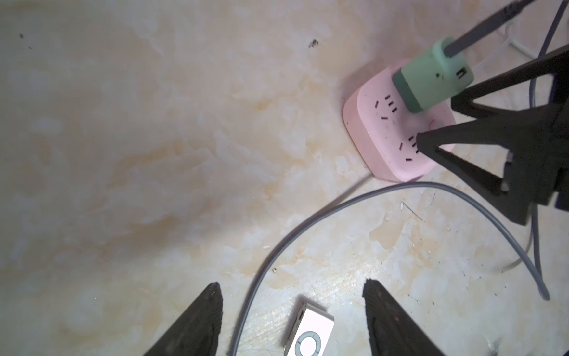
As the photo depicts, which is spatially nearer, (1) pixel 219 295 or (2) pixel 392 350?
(2) pixel 392 350

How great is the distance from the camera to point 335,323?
0.195 m

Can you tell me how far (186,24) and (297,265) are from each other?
0.214m

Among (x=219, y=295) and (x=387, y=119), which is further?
(x=387, y=119)

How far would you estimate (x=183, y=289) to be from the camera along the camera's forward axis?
0.168 metres

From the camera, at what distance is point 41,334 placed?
0.147m

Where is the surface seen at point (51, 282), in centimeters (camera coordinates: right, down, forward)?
(-15.3, 6.4, 15.0)

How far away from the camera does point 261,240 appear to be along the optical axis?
18.5 centimetres

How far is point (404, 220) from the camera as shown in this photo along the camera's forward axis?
0.728ft

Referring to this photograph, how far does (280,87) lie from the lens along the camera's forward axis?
0.660 feet

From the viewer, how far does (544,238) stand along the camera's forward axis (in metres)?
0.271

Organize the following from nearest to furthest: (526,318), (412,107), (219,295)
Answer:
1. (219,295)
2. (412,107)
3. (526,318)

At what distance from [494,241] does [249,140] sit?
0.299 m

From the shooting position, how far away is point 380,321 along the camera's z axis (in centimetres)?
8.0

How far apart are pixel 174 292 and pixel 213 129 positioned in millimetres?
121

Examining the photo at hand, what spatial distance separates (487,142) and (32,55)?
11.97 inches

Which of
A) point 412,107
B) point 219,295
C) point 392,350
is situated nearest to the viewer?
point 392,350

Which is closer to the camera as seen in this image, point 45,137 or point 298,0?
point 45,137

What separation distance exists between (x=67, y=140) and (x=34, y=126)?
2.1cm

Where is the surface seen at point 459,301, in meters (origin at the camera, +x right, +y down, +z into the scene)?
(0.187, 0.123, 0.229)

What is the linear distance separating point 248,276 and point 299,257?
0.147 feet

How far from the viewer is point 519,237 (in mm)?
259

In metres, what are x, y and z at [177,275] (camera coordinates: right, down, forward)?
(-0.080, 0.069, 0.168)
